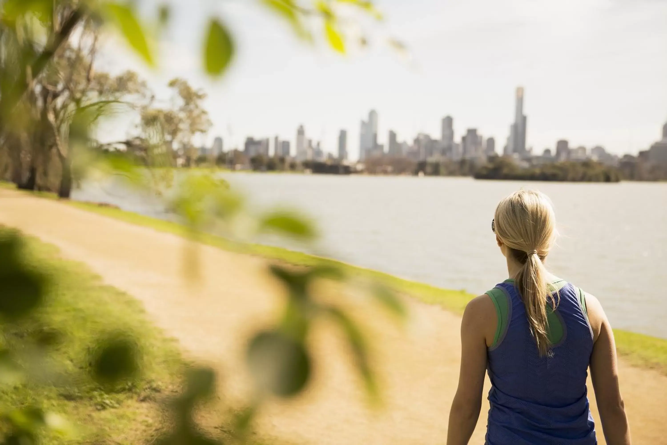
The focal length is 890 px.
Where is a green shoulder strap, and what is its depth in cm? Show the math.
Location: (500, 313)
Edges: (497, 345), (499, 289)
Size in the image = √((499 - 497)² + (345 - 289)²) = 56 px
Physical size ≈ 16.0 cm
Distance from the camera = focal length × physical size / size in the image = 890 × 16.0 / 56 = 254.3 cm
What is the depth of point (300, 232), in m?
1.201
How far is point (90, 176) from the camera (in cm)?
127.3
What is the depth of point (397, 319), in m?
1.236
